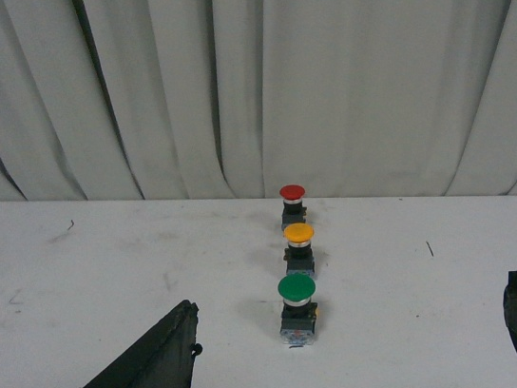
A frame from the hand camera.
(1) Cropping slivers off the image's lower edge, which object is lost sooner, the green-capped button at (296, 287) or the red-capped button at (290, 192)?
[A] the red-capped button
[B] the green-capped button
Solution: [B] the green-capped button
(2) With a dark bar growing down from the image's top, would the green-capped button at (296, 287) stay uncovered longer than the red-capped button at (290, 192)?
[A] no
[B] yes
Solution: [B] yes
